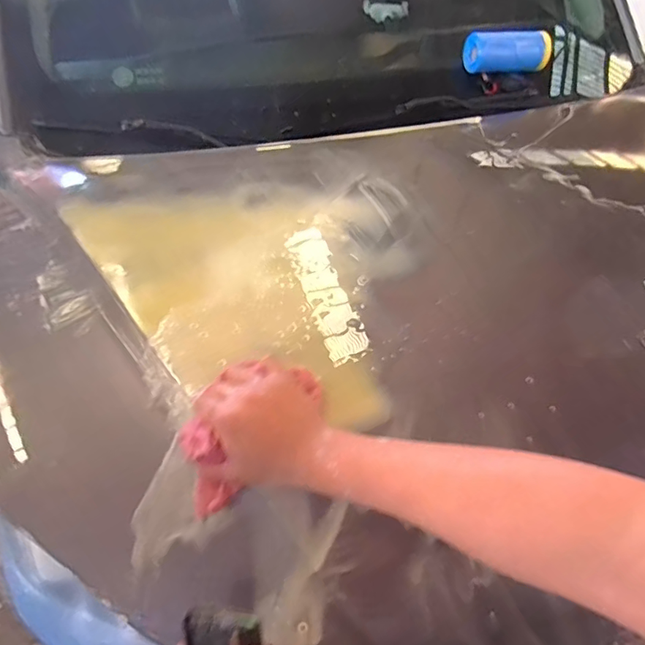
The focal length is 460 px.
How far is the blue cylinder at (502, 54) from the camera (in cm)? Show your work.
Edge pixels: (461, 53), (552, 51)
Real size: about 17.5 cm
Apparent size = sqrt((552 - 461)^2 + (53 - 51)^2) = 91 px
Depth = focal length * real size / apparent size = 460 * 17.5 / 91 = 88.5 cm
